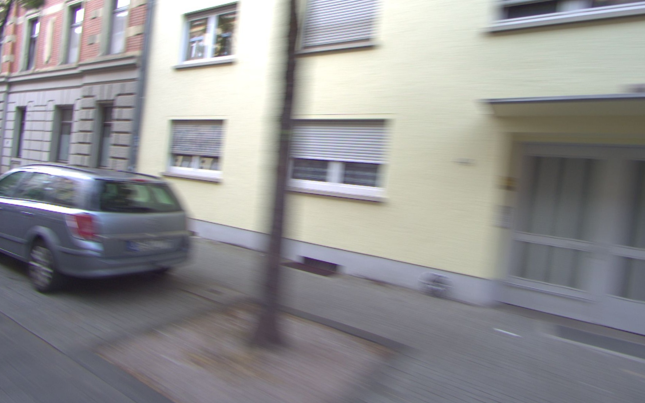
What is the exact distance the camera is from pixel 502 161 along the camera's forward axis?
5564 millimetres

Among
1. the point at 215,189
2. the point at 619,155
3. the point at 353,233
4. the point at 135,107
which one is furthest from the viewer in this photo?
the point at 135,107

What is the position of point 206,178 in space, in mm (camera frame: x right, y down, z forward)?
(-2869, -555, 8974)

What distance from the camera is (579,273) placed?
17.6 feet

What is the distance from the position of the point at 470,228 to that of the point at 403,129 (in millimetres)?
2022

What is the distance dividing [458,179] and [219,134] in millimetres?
5865

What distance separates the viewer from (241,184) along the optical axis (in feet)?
27.7

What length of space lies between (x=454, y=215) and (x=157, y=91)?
8.73 m

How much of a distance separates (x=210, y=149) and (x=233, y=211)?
1.78 metres

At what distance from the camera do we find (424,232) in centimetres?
615

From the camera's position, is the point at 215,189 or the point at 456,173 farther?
the point at 215,189

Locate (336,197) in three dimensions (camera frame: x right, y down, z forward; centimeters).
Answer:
(27, -8, 705)

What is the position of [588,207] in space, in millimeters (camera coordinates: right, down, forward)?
(3998, 89, 5334)

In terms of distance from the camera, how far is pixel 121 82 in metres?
11.1

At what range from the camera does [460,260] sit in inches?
228

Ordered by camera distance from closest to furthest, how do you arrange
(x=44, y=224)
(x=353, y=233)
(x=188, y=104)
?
(x=44, y=224) → (x=353, y=233) → (x=188, y=104)

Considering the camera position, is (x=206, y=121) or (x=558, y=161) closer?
(x=558, y=161)

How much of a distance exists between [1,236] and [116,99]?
7.36m

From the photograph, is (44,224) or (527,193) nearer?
(44,224)

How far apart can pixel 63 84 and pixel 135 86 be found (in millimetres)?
4800

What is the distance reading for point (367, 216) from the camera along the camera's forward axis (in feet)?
22.0

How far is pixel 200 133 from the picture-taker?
9424 mm

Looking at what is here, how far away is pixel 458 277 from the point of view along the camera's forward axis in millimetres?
5789
